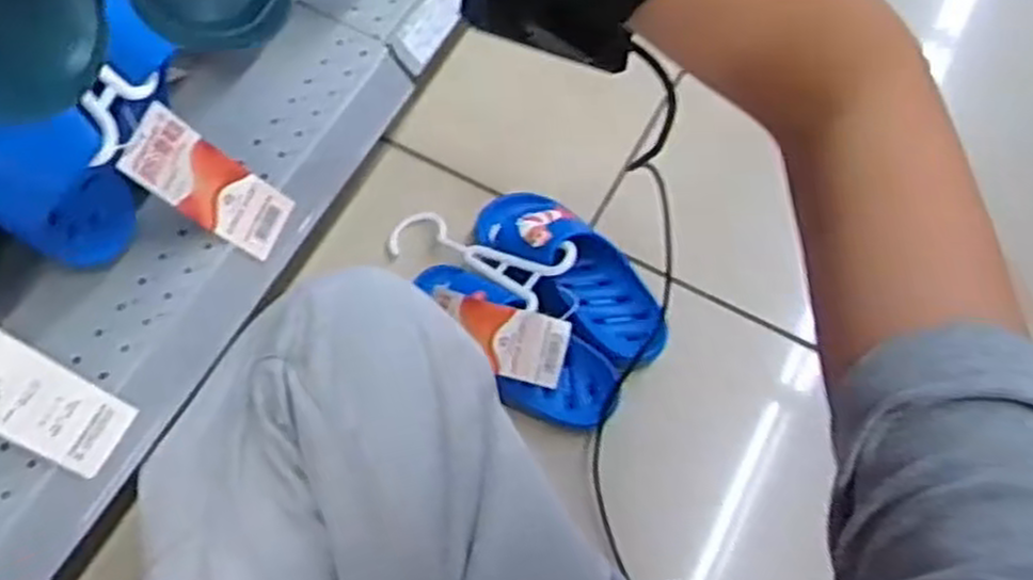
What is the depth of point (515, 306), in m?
0.75
